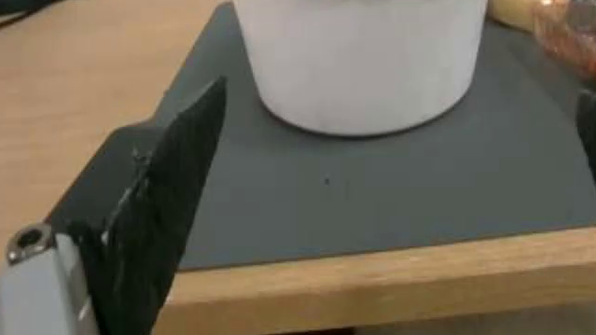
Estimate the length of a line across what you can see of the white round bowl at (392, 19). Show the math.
Real span ≈ 18.1 cm
Edges: (242, 31), (484, 13)
Span in the image = √((484 − 242)² + (31 − 13)²) = 243 px
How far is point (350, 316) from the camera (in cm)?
26.3
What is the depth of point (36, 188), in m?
0.336
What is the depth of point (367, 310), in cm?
26.0
